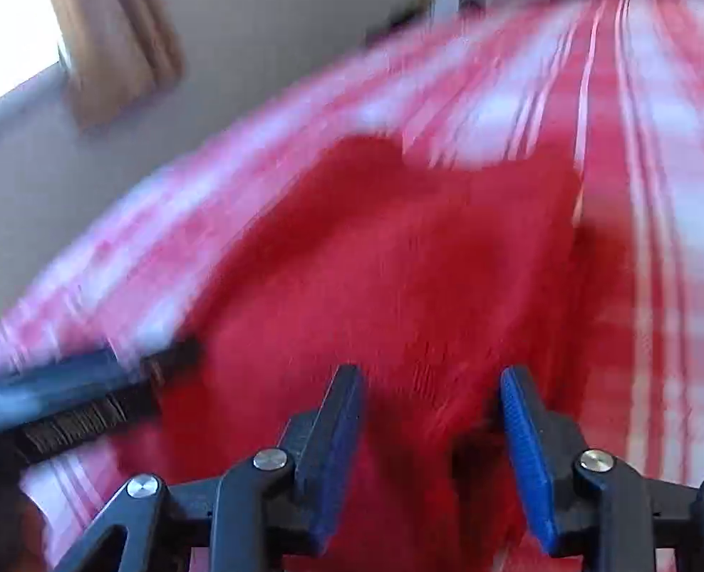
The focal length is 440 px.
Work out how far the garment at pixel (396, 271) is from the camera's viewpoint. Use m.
0.177m
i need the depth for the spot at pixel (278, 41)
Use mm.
1605mm
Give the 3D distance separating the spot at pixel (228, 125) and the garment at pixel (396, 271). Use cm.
153.3cm
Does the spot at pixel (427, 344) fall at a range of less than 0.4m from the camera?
yep
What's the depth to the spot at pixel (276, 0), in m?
1.539m
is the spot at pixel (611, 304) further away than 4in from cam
yep
